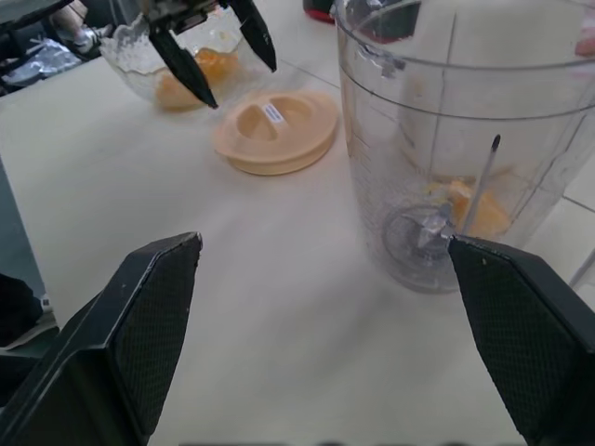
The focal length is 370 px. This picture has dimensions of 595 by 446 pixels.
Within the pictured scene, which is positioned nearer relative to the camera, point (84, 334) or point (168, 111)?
point (84, 334)

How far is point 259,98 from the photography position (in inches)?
15.64

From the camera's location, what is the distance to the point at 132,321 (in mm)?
61

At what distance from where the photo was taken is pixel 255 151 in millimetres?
349

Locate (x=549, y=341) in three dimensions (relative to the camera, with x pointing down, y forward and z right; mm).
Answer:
(20, 61, 44)

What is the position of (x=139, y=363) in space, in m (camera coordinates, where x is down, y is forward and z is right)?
(0.025, 0.063, -0.027)

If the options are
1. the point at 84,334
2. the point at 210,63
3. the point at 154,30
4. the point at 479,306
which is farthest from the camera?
the point at 210,63

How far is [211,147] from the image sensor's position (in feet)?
1.304

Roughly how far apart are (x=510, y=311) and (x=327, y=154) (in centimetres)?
30.1

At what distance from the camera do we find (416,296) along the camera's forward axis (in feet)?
0.813

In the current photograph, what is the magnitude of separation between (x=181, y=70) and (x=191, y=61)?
0.039ft

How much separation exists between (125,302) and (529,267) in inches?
3.00

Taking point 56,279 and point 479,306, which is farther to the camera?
point 56,279

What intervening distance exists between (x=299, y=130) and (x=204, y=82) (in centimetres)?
9.9

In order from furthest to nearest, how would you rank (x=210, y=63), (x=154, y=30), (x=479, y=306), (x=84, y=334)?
(x=210, y=63) → (x=154, y=30) → (x=479, y=306) → (x=84, y=334)

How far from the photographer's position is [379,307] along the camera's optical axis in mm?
248

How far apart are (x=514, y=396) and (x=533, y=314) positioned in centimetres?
1.8

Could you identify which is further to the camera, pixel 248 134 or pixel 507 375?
pixel 248 134

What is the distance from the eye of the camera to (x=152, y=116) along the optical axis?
1.483 feet

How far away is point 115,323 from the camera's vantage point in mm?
58

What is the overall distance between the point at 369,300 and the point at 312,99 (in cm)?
23.4

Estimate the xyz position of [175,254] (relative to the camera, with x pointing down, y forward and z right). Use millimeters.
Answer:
(7, 81, -26)

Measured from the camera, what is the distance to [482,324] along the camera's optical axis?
0.266 ft
